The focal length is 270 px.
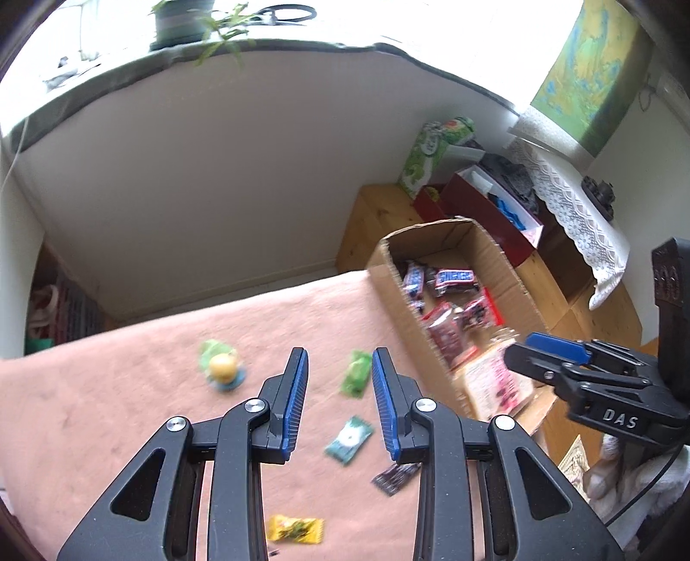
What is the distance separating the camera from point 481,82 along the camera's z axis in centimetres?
55.7

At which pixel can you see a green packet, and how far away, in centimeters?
(355, 378), 25.2 centimeters

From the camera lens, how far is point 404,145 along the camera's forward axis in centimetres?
72.3

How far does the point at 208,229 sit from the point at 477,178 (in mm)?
828

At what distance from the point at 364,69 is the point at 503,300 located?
0.560 m

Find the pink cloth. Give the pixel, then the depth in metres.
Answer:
[129, 388], 0.191 metres

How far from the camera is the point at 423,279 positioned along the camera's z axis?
12.79 inches

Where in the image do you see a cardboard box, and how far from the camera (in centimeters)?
[509,268], 30.0 centimeters

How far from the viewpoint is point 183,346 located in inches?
9.09

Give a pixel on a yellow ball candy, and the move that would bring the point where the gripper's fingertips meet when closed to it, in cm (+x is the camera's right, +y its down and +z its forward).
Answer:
[223,367], offset (-10.6, 3.8, 8.7)

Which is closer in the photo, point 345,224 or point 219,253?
point 219,253

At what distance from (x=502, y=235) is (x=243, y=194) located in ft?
2.377

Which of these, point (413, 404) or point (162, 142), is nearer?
point (413, 404)

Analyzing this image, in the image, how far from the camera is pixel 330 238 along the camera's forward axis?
1007 millimetres

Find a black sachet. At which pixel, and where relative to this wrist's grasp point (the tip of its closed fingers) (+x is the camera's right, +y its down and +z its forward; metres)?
(395,477), offset (0.053, 0.148, 0.073)

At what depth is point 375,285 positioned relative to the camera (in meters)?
0.311

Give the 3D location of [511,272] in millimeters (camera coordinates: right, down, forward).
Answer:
(227, -19, 299)

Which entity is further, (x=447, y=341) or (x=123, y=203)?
(x=123, y=203)

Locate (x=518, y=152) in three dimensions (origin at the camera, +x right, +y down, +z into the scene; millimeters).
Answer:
(760, -574, 831)

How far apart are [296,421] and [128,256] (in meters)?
0.829

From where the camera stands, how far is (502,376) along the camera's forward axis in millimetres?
234

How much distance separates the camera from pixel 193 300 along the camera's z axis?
3.135ft

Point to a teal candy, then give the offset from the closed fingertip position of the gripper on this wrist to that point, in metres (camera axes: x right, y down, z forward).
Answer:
(348, 439), offset (0.008, 0.108, 0.089)
